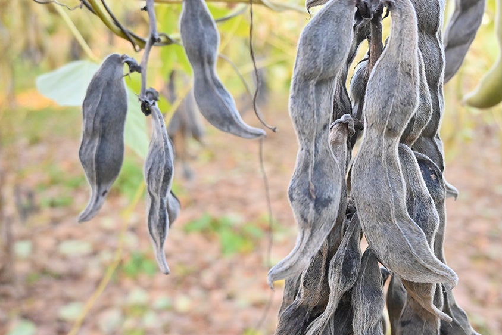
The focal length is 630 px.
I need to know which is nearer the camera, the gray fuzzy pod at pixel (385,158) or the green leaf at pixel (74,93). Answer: That would be the gray fuzzy pod.
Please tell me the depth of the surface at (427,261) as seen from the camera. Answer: That's 19.4 cm.
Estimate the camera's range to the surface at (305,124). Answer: It's 19.4 cm away.
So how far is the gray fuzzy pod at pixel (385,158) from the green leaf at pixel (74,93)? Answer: Best guess: 18.8 cm.
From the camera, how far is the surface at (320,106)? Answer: Close to 19.5 cm.
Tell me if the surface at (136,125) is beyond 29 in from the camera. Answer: No
